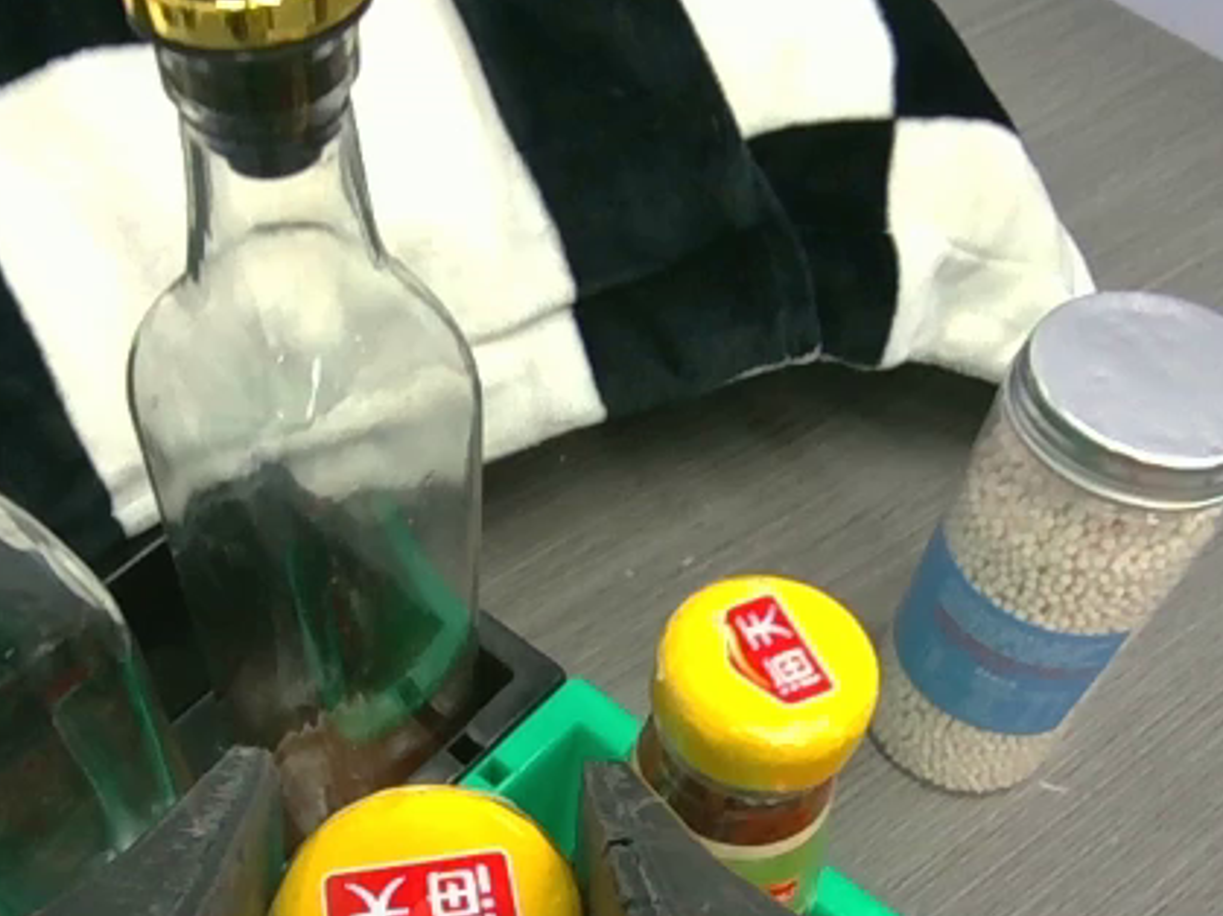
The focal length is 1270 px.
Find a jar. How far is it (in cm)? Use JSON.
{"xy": [1142, 398], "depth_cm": 27.5}
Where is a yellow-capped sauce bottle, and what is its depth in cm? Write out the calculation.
Pixel: (766, 684)
Endpoints: (651, 701), (846, 761)
Size in pixels = √((846 − 651)² + (761 − 701)²) = 204 px
Physical size ≈ 2.9 cm
Depth = focal length × physical size / size in pixels = 1270 × 2.9 / 204 = 18.1 cm
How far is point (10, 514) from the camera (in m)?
0.196
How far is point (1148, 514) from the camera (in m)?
0.278
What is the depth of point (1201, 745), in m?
0.394
